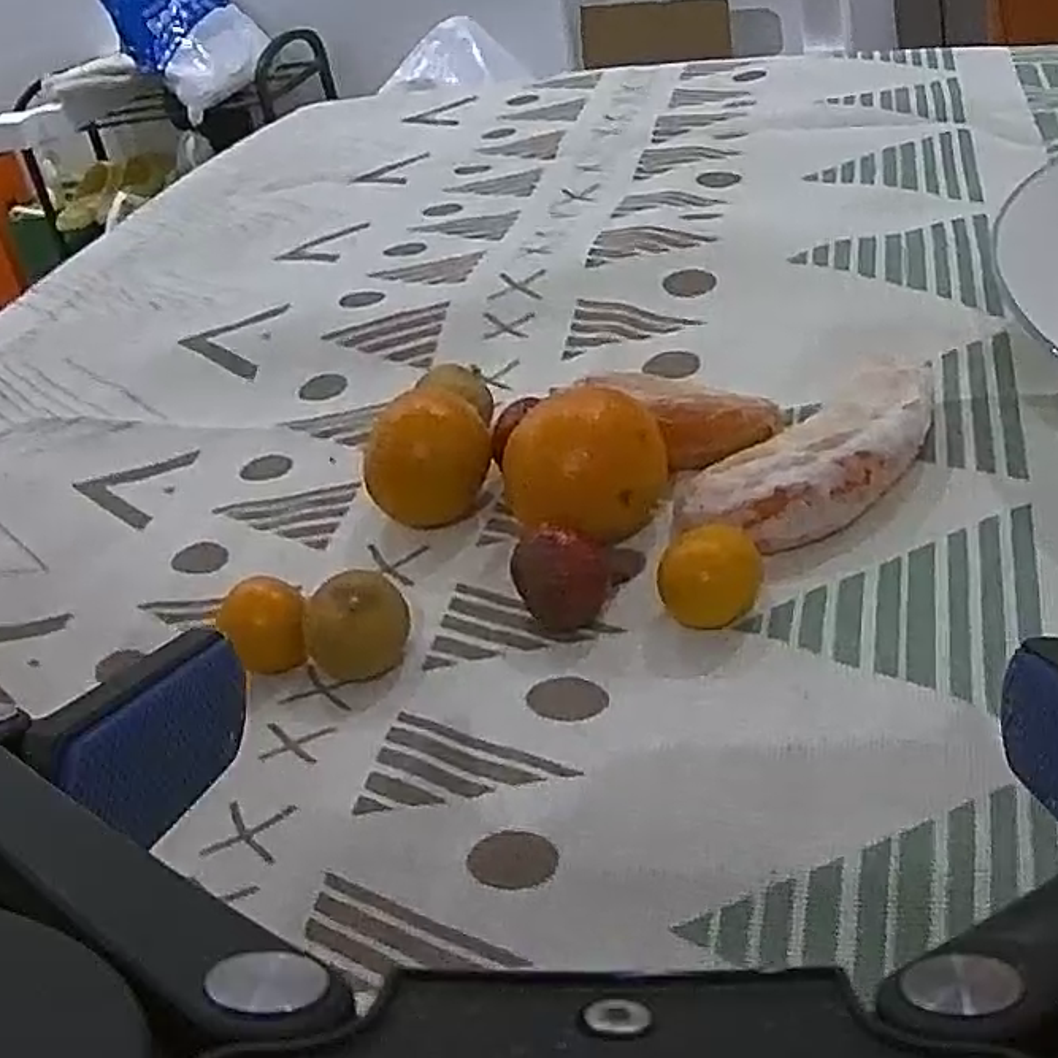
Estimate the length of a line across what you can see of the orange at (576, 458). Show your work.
Physical size ≈ 4.3 cm
Endpoints: (506, 443), (667, 478)
Size in the image = sqrt((667 - 506)^2 + (478 - 443)^2) = 165 px
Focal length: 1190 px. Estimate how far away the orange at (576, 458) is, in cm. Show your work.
Distance = focal length * physical size / size in the image = 1190 * 4.3 / 165 = 31.0 cm
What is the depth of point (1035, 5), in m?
0.73
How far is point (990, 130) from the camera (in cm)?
49.8
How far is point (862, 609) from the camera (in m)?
0.28
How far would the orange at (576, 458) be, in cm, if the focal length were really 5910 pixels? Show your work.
Distance = focal length * physical size / size in the image = 5910 * 4.3 / 165 = 154.0 cm
